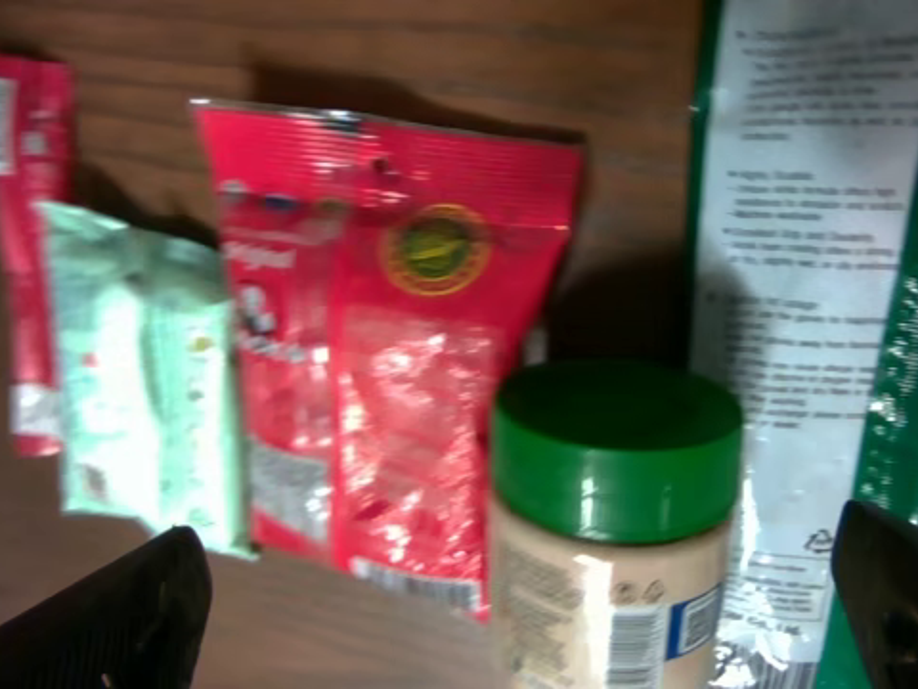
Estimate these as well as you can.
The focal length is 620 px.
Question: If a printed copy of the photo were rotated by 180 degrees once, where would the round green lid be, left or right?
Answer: left

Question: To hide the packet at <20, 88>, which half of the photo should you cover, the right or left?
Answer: left

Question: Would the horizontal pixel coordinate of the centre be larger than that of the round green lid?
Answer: no

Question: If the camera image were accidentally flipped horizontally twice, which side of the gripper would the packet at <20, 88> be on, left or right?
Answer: left

